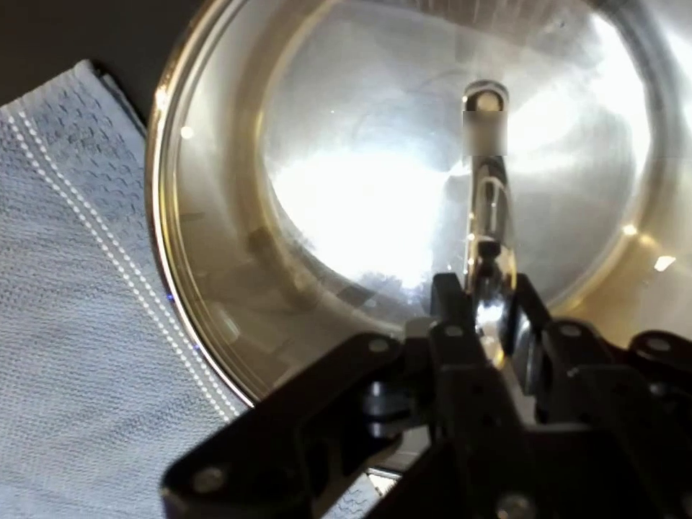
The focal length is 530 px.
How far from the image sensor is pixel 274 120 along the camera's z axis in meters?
0.296

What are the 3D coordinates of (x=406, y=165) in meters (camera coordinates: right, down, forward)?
(0.035, -0.054, 0.303)

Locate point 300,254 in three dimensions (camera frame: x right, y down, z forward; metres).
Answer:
(-0.027, -0.003, 0.322)

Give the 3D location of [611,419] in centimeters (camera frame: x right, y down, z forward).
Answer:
(4.5, 2.7, 8.7)

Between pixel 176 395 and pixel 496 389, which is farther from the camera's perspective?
pixel 176 395

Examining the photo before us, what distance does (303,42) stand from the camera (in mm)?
281

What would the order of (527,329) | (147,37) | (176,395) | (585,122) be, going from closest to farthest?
(527,329)
(585,122)
(147,37)
(176,395)

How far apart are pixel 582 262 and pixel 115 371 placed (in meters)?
0.321

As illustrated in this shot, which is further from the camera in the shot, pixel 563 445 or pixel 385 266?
pixel 385 266

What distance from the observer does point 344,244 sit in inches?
12.71

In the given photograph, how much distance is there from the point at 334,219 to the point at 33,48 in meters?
0.190

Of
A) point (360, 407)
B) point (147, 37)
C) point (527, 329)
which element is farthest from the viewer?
point (147, 37)

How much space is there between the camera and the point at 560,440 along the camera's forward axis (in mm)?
91

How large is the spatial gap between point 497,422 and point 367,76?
0.237 m

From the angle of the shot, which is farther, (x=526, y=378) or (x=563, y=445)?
(x=526, y=378)

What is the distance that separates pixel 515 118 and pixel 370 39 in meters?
0.089

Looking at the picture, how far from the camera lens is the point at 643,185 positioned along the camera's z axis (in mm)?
278

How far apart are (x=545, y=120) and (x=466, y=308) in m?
0.186

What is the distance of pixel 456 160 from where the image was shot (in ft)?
0.977

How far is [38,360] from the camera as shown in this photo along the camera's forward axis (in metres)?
0.386

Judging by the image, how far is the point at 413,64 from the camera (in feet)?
0.926

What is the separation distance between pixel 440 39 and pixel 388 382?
8.64 inches

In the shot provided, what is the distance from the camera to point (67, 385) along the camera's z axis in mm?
392
